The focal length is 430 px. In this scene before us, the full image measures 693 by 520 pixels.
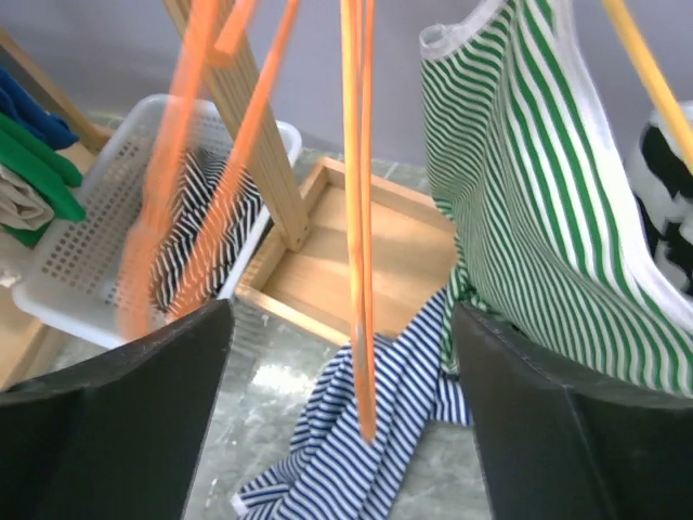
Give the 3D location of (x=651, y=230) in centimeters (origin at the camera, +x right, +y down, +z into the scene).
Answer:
(20.7, -1.9, 29.3)

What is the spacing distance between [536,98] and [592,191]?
6.4cm

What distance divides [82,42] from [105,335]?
442 mm

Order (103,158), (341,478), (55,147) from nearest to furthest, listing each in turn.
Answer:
(341,478), (55,147), (103,158)

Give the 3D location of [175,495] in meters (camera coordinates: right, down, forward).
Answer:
(-0.045, 0.060, 0.107)

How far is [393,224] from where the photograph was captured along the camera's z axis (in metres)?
0.62

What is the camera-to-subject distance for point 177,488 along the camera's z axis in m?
0.11

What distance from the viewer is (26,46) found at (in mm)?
655

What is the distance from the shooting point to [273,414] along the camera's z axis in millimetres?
533

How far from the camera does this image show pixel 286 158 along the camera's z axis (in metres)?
0.47

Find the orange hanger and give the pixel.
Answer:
(357, 217)

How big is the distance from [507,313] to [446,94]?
0.632ft

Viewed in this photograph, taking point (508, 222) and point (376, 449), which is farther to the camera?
point (376, 449)

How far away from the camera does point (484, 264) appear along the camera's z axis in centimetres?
38.6

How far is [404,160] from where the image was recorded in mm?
674

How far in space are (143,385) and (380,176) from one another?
603 mm

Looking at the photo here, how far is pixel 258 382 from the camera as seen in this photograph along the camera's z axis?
1.804ft

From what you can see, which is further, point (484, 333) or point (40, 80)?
point (40, 80)
